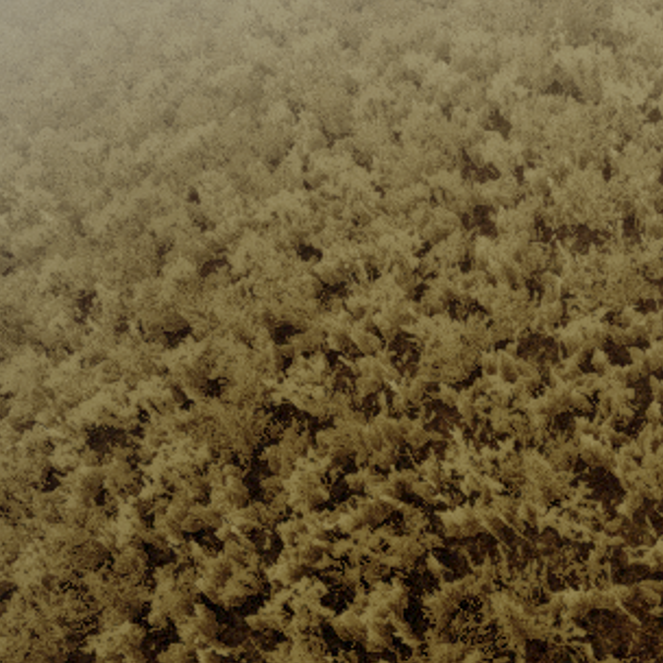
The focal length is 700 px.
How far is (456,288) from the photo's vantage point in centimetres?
626

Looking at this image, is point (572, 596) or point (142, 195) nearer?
point (572, 596)

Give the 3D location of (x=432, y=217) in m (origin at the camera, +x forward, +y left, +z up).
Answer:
(7.04, -1.06, 1.19)

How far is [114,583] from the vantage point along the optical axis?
6048 mm

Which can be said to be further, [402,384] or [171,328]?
[171,328]

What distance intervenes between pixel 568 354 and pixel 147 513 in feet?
12.3

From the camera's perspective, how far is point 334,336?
21.7ft

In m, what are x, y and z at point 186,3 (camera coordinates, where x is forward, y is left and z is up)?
(13.73, 2.83, 6.53)

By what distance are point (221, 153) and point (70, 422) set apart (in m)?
3.91

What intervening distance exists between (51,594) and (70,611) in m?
0.27

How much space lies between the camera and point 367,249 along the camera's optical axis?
665 centimetres

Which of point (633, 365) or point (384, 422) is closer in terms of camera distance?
point (633, 365)

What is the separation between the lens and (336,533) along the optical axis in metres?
5.58

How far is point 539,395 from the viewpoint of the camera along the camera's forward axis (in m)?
5.23

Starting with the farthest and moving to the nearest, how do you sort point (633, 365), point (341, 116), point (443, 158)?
point (341, 116) → point (443, 158) → point (633, 365)

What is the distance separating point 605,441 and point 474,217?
2.92m

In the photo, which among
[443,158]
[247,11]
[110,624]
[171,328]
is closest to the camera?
[110,624]

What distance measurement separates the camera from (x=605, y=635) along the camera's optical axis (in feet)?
14.3

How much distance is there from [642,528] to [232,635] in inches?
123

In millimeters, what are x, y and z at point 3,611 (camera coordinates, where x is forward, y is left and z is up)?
(6549, 2905, -2484)

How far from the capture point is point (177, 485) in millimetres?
6187

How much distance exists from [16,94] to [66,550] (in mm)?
10233

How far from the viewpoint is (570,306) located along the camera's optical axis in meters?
5.76
